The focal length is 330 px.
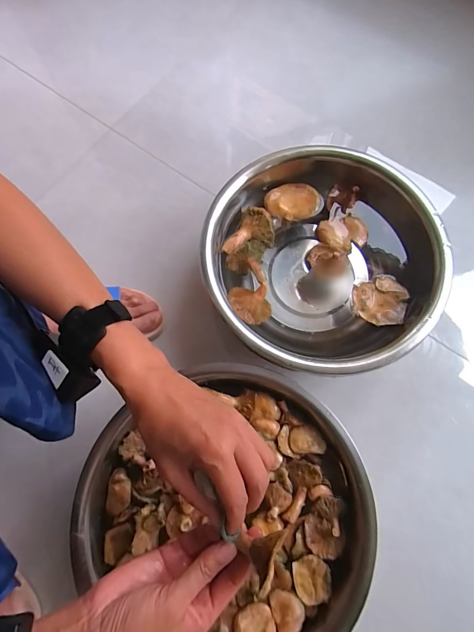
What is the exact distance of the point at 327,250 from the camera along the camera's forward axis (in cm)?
49.5

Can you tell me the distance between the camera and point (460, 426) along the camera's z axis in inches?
19.35

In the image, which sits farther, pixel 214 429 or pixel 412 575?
pixel 412 575

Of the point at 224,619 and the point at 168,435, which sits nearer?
the point at 168,435

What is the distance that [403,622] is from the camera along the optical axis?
0.444 metres

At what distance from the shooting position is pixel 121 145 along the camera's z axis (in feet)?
2.129

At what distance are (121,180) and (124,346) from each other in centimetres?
46.0

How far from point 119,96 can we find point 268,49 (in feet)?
1.062

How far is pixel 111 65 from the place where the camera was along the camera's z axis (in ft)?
2.312

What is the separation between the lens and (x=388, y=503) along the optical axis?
487mm

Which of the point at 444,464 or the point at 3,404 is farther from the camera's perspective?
the point at 444,464

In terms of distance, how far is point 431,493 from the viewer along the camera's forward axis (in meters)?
0.478

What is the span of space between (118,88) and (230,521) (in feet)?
2.608

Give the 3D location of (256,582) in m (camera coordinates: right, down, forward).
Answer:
(0.022, 0.306, 0.384)

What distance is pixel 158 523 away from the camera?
40.1 cm

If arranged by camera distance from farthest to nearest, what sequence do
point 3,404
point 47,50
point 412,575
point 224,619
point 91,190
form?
point 47,50 → point 91,190 → point 412,575 → point 224,619 → point 3,404

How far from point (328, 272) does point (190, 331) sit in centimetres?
24.3

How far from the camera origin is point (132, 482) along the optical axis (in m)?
0.419

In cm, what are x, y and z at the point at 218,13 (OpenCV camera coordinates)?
(-4.2, -67.2, 74.3)

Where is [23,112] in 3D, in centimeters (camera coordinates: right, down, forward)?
(-42.5, -40.5, 66.6)

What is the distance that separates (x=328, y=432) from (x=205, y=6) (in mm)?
931

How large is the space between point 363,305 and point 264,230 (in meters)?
0.181

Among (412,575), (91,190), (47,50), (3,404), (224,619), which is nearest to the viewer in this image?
(3,404)
